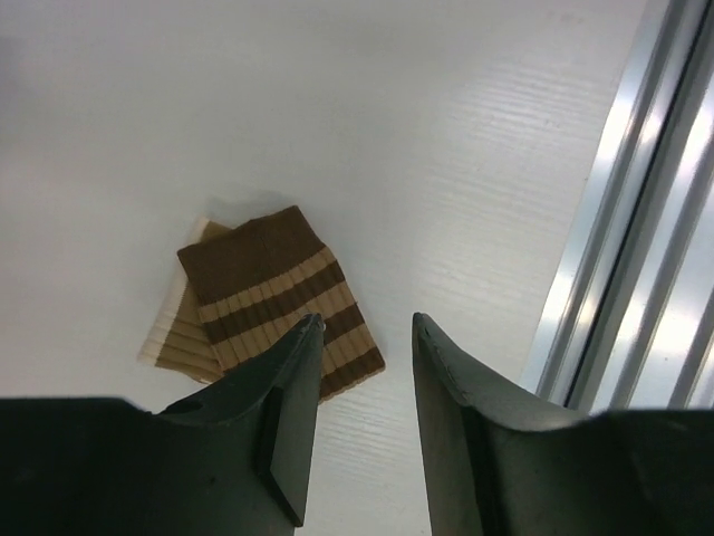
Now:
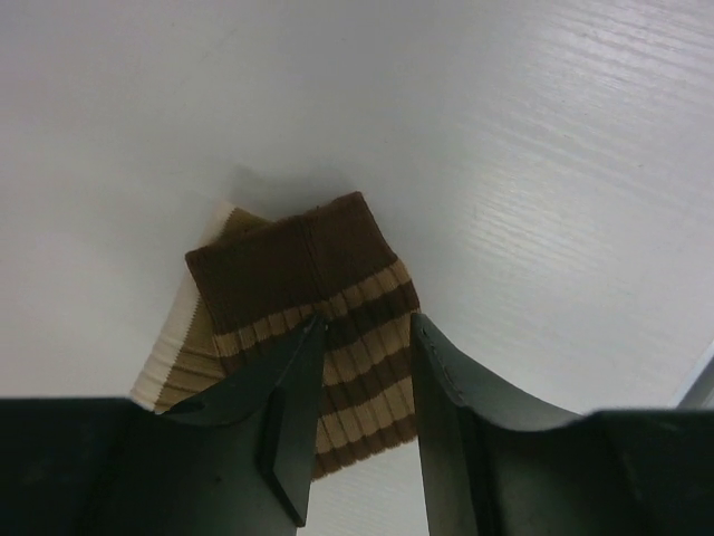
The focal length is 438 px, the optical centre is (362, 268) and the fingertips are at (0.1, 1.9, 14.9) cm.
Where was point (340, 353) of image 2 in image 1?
[291, 317]
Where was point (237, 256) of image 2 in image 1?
[213, 251]
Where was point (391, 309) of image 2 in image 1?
[324, 283]
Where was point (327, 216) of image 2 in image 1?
[275, 221]
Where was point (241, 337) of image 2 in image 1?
[219, 308]
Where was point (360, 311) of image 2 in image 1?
[302, 284]
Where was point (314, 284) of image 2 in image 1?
[268, 267]
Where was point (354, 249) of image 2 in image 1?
[293, 238]
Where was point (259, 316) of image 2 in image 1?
[231, 293]
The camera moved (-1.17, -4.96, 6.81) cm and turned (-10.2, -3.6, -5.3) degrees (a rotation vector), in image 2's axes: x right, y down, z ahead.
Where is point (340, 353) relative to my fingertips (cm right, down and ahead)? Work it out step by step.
Match in image 1: (291, 317)
Lens distortion: small
With the camera's turn undone = (291, 317) rotated by (10.2, 3.6, 5.3) degrees = (319, 233)
Parallax in y = 233 - 353 = -120 px
Pixels from centre = 233 - 268 = -35 px
Depth = (focal length * move down - pixels from centre * move ahead) / parallax = (438 * (-4.96) - (-35) * 6.81) / (-120) = (-2172.48 - (-238.35)) / (-120) = -1934.13 / (-120) = 16.1 cm
Right of the camera = (x - centre x) * depth / focal length = (340 - 362) * 16.1 / 438 = -0.8 cm
Down from the camera = (y - centre y) * depth / focal length = (353 - 268) * 16.1 / 438 = 3.1 cm
Offset = (right, down, depth) - fingertips = (-0.8, 3.1, 16.1) - (0.1, 1.9, 14.9) = (-0.9, 1.2, 1.2) cm
If I closed now, would that point be between the fingertips? maybe
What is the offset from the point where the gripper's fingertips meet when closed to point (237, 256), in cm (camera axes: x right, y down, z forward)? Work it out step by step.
Match in image 1: (213, 251)
Lens distortion: small
With the camera's turn undone = (213, 251) rotated by (10.2, 3.6, 5.3) degrees = (246, 160)
Parallax in y = 160 - 256 = -96 px
Pixels from centre = 160 - 268 = -108 px
Depth = (focal length * move down - pixels from centre * move ahead) / parallax = (438 * (-4.96) - (-108) * 6.81) / (-96) = (-2172.48 - (-735.48)) / (-96) = -1437 / (-96) = 15.0 cm
Right of the camera = (x - centre x) * depth / focal length = (237 - 362) * 15.0 / 438 = -4.3 cm
Down from the camera = (y - centre y) * depth / focal length = (256 - 268) * 15.0 / 438 = -0.4 cm
Offset = (right, down, depth) - fingertips = (-4.3, -0.4, 15.0) - (0.1, 1.9, 14.9) = (-4.4, -2.3, 0.1) cm
If I closed now, would that point be between the fingertips? no
